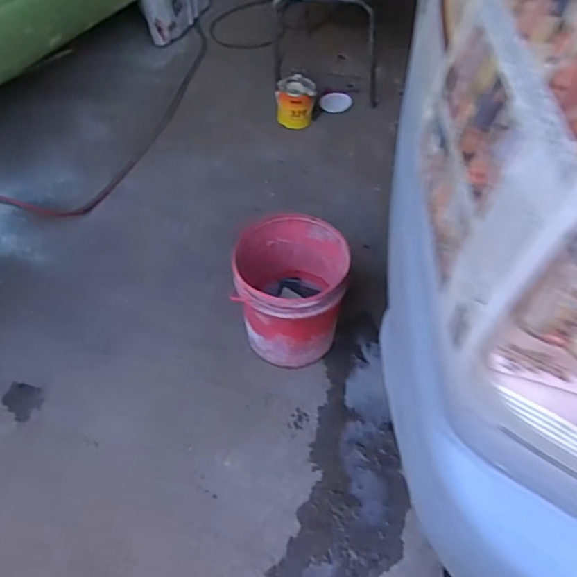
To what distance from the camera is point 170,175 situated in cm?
211.3

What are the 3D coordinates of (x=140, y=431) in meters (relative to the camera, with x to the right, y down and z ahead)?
(-0.414, 0.398, 1.454)

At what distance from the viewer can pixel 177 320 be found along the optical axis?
1.654 m

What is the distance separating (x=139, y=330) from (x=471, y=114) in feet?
4.554

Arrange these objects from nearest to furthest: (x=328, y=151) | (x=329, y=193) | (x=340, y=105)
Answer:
(x=329, y=193) → (x=328, y=151) → (x=340, y=105)

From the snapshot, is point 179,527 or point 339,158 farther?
point 339,158

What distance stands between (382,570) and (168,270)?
1106 millimetres

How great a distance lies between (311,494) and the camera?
4.452 feet

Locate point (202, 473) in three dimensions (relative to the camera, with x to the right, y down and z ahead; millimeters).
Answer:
(-229, 493, 1389)

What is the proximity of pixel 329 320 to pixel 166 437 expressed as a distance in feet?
1.839

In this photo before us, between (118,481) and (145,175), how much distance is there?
119.4cm

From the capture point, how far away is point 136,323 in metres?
1.661

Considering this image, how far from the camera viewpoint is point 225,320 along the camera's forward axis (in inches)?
64.82

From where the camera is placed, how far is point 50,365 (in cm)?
160.3

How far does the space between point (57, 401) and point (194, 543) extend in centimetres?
59.0

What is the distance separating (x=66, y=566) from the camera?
1248mm

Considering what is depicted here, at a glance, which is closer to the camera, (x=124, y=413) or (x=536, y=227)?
(x=536, y=227)

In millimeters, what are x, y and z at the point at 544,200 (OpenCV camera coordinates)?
(148, -51, 302)

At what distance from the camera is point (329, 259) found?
61.01 inches

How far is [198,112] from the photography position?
252.9 cm

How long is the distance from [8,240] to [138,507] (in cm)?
121.0

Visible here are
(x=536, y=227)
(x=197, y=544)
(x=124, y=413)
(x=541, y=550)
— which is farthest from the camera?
(x=124, y=413)
